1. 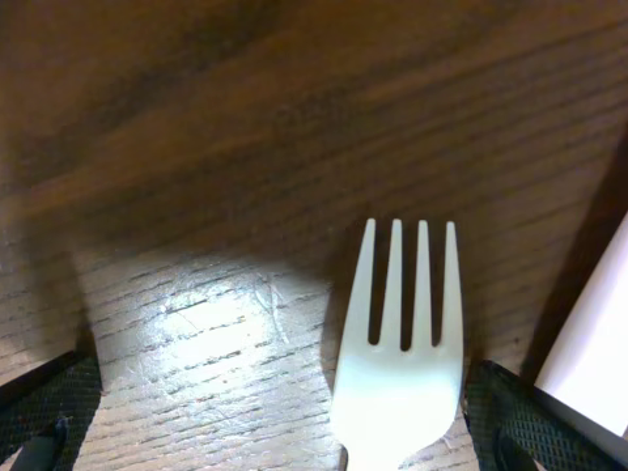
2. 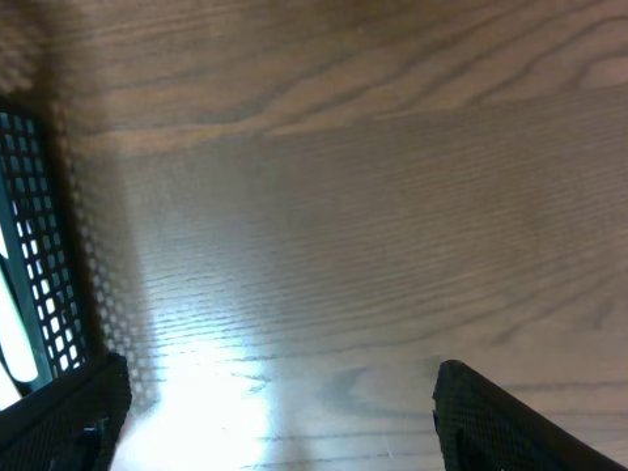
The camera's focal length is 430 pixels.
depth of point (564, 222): 0.324 metres
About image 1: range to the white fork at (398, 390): 0.092 metres
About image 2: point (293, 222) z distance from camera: 0.304 metres
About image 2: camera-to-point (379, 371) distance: 0.329 metres
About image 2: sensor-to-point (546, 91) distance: 0.308 metres
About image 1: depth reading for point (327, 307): 0.091 metres
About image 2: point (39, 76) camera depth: 0.271 metres
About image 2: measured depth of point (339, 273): 0.313 metres
